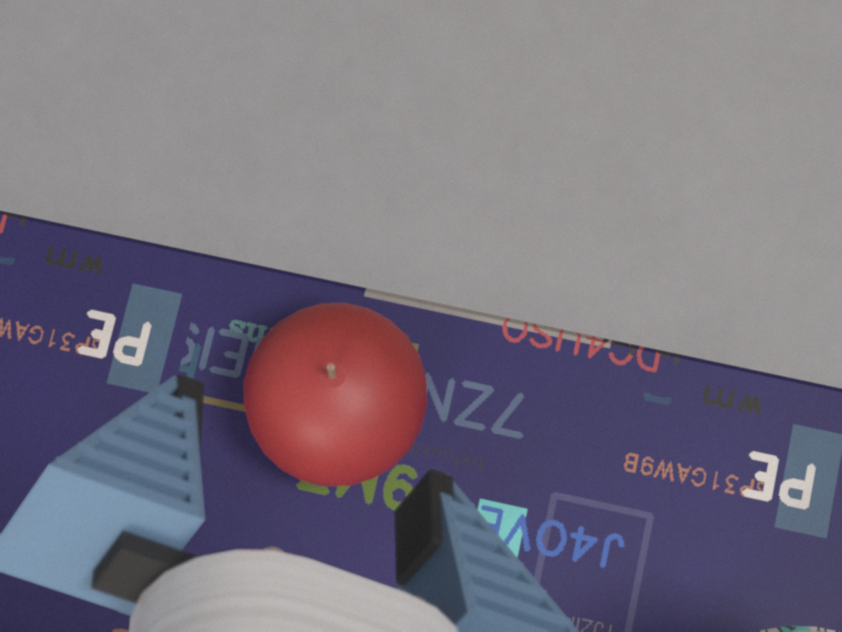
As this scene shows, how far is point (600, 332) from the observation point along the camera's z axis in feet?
5.771

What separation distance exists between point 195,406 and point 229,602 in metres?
0.064

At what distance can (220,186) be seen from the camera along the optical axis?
5.874 feet

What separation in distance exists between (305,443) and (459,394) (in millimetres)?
76

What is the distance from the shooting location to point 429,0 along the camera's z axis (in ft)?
6.004

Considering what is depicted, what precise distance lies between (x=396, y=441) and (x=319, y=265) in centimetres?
103.4

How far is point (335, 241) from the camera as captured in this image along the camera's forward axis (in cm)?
177.8

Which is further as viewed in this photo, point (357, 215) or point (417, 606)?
point (357, 215)

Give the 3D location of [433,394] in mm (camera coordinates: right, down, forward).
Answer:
(5, 27, 792)

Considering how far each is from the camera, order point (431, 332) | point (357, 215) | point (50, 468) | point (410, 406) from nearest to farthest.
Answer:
point (50, 468) < point (410, 406) < point (431, 332) < point (357, 215)

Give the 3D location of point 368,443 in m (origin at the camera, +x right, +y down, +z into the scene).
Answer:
(-0.017, 0.042, 0.739)

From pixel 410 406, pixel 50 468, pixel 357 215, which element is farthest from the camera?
pixel 357 215

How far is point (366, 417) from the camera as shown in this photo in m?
0.735

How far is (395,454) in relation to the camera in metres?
0.750

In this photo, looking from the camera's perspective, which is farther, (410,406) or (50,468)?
(410,406)

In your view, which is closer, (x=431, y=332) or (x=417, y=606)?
(x=417, y=606)

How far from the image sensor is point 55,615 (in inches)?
30.41

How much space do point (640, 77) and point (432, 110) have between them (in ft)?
0.555

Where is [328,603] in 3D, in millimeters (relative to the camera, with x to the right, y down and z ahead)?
(-19, 58, 458)

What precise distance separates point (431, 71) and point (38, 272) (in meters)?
1.037

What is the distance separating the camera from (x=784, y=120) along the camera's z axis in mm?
1803

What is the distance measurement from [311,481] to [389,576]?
0.155 feet

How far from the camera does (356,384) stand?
0.735 m
